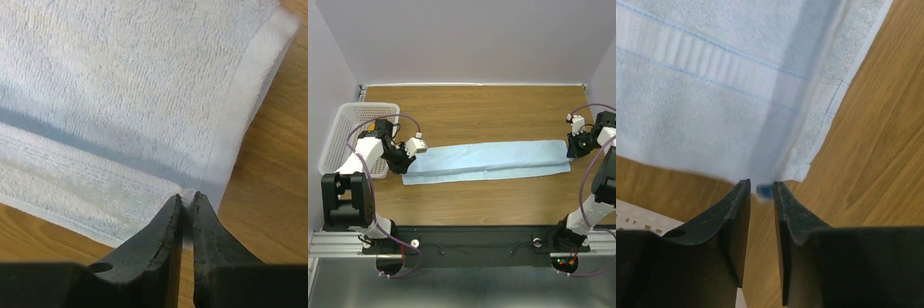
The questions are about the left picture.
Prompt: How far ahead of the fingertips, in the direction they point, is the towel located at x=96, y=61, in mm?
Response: Around 59 mm

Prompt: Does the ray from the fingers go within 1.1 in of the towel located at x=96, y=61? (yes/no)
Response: No

